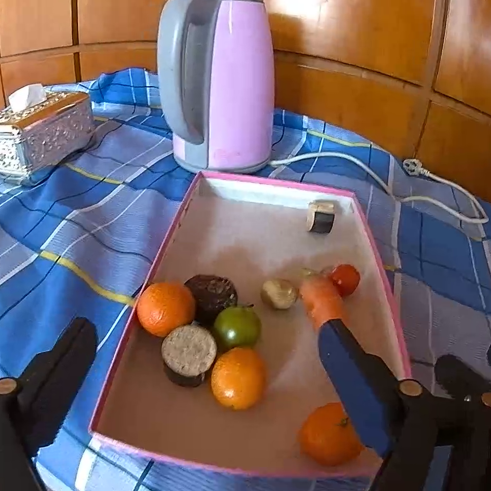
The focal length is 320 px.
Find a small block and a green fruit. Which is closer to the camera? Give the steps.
Small block: pixel (320, 216), depth: about 30.7 cm
Green fruit: pixel (238, 326), depth: about 19.7 cm
Compare the depths: 19.7 < 30.7
Closer to the camera: green fruit
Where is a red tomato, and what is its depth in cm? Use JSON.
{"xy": [343, 278], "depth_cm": 24.2}
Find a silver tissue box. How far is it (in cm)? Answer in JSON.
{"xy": [38, 137], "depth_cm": 38.5}
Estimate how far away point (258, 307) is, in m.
0.245
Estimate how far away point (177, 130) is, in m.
0.349
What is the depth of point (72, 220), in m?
0.319
